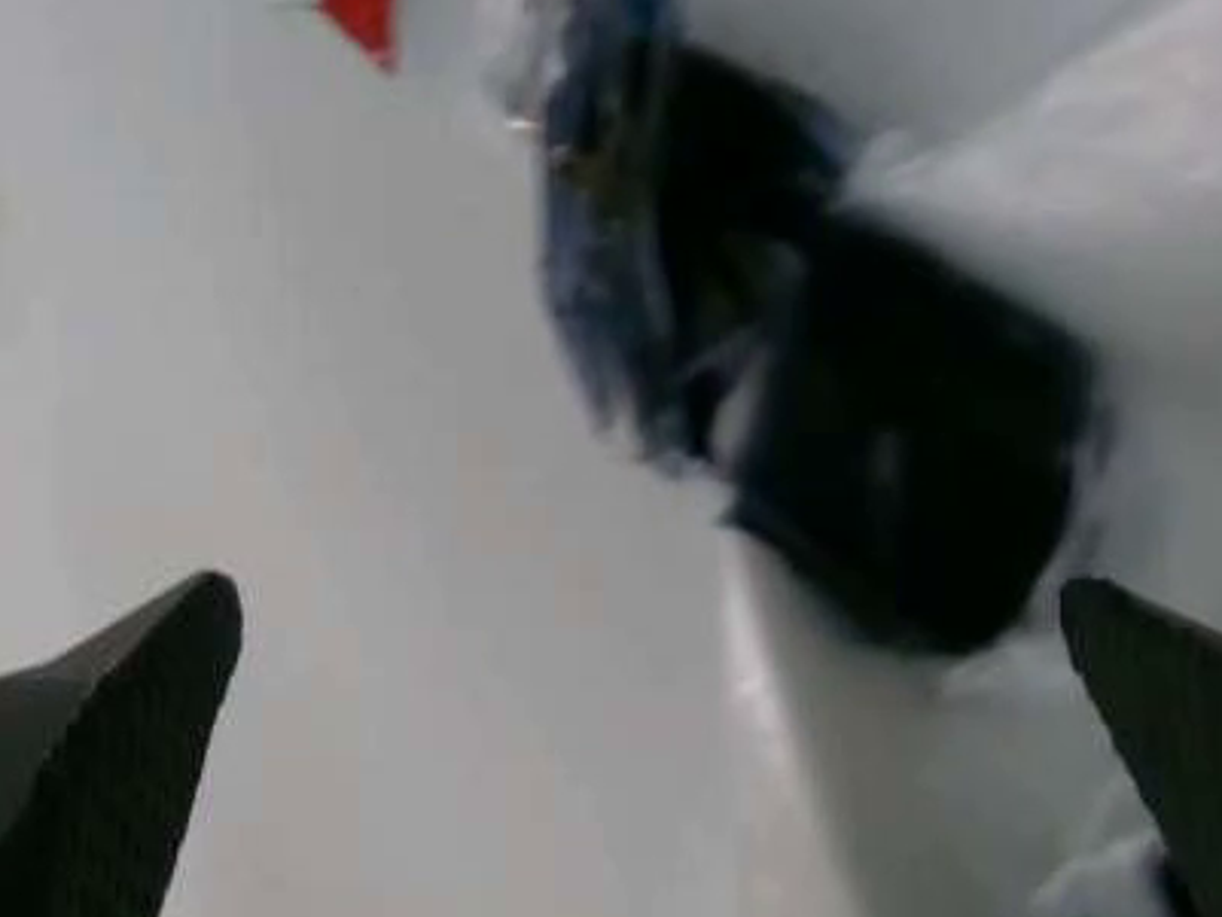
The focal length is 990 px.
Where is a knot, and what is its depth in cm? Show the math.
Location: (891, 431)
Opposite edges: (497, 74), (1049, 567)
Apparent span = sqrt((1049 - 497)**2 + (567 - 74)**2) = 740 px
Real span ~ 11.7 cm
Distance from the camera = focal length * real span / apparent span = 990 * 11.7 / 740 = 15.7 cm
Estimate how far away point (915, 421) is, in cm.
14.1
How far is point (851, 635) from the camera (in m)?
0.16
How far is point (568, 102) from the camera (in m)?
0.16
